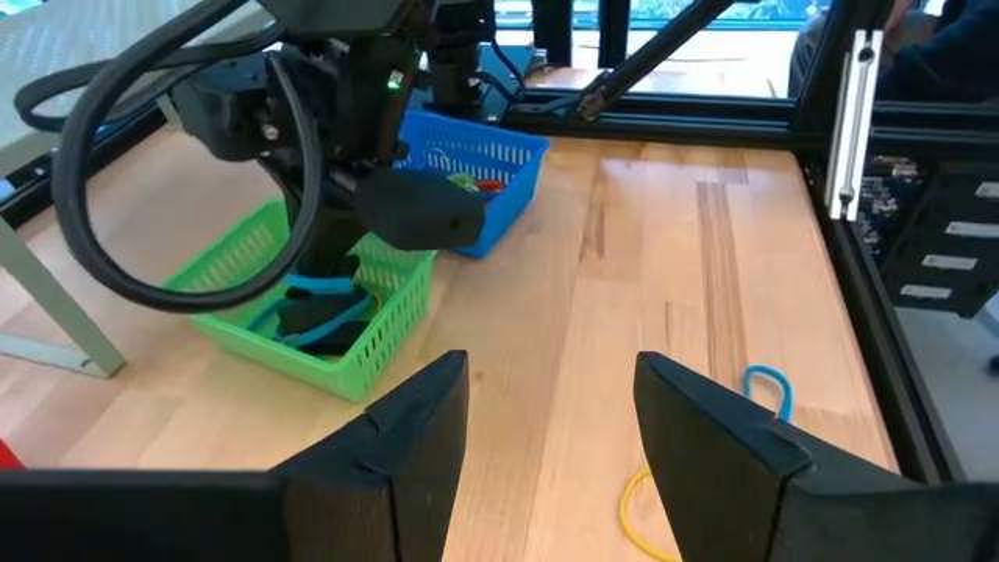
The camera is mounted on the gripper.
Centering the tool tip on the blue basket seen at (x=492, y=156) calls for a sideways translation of 2.2cm left.
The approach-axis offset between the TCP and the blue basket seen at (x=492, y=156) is 36.8cm.
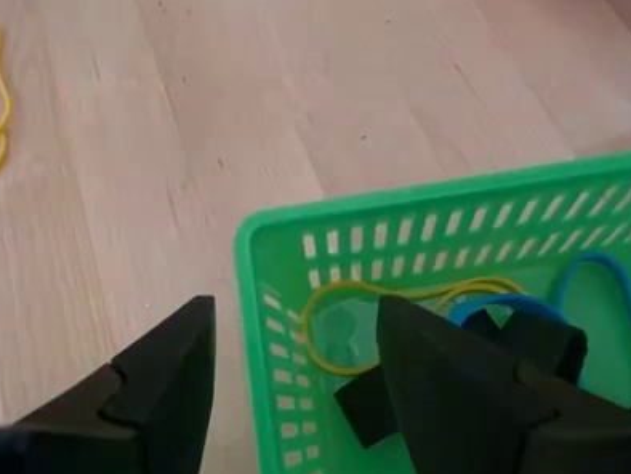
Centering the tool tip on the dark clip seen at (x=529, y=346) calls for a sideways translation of 7.0cm right.
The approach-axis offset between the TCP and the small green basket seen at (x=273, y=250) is 4.4cm.
